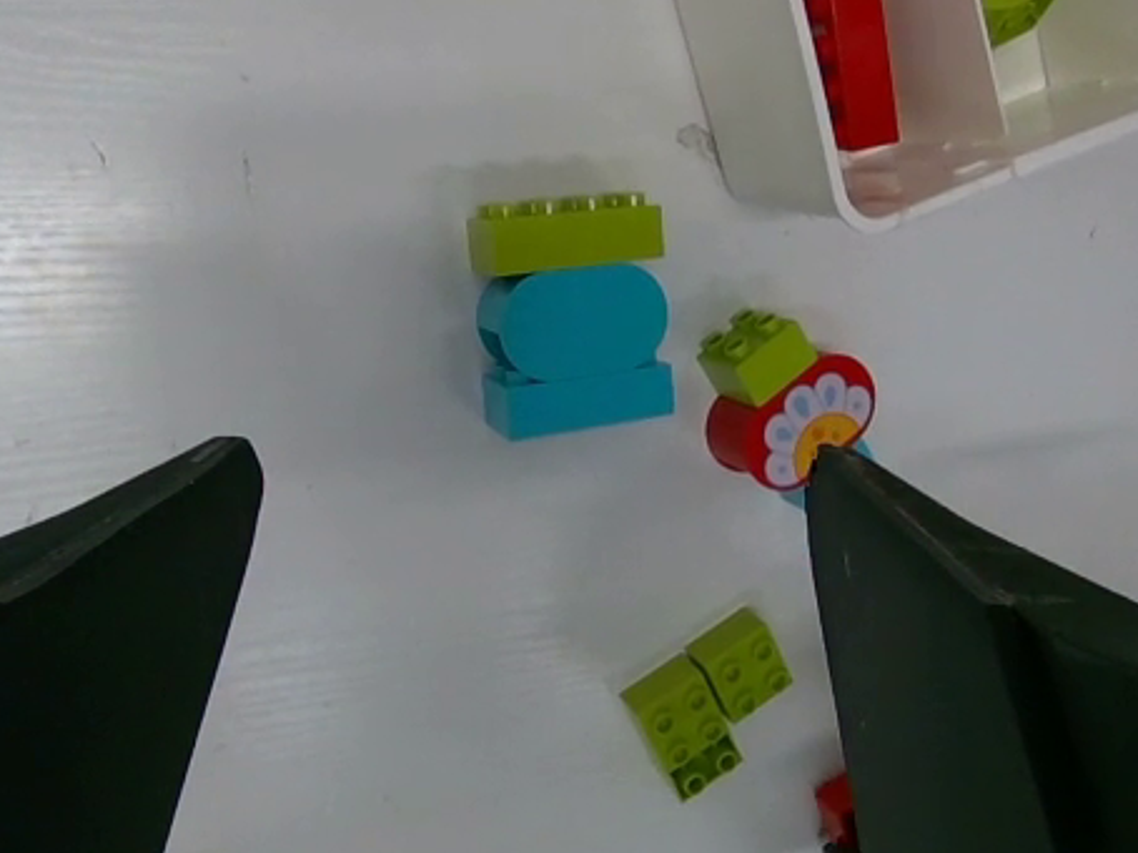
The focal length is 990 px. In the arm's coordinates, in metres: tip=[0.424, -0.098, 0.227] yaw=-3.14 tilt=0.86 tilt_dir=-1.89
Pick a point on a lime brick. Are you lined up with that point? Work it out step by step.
Lime brick: pixel (675, 711)
Going straight down, the gripper lands at: (334, 356)
Gap right in the image ≈ 0.131 m
Gap up in the image ≈ -0.143 m
Image right, in the arm's axes = (cos(yaw), sin(yaw)) = (cos(-3.14), sin(-3.14)) = (-1.000, -0.002)
Image up, in the arm's axes = (-sin(yaw), cos(yaw)) = (0.002, -1.000)
Move = gap right × image right + gap up × image up = 0.131 × (-1.000, -0.002) + (-0.143) × (0.002, -1.000) = (-0.131, 0.143) m
New position = tip + move = (0.424, -0.098) + (-0.131, 0.143) = (0.293, 0.045) m
Distance to move = √((-0.131)² + 0.143²) = 0.194 m
Lined up (within 0.02 m)? 0.194 ≥ 0.02, so no
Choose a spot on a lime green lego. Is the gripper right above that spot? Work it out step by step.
Lime green lego: pixel (582, 232)
Going straight down, the gripper lands at: (334, 356)
Gap right in the image ≈ 0.081 m
Gap up in the image ≈ 0.044 m
Image right, in the arm's axes = (cos(yaw), sin(yaw)) = (cos(-3.14), sin(-3.14)) = (-1.000, -0.002)
Image up, in the arm's axes = (-sin(yaw), cos(yaw)) = (0.002, -1.000)
Move = gap right × image right + gap up × image up = 0.081 × (-1.000, -0.002) + 0.044 × (0.002, -1.000) = (-0.081, -0.044) m
New position = tip + move = (0.424, -0.098) + (-0.081, -0.044) = (0.343, -0.142) m
Distance to move = √((-0.081)² + (-0.044)²) = 0.092 m
Lined up (within 0.02 m)? 0.092 ≥ 0.02, so no
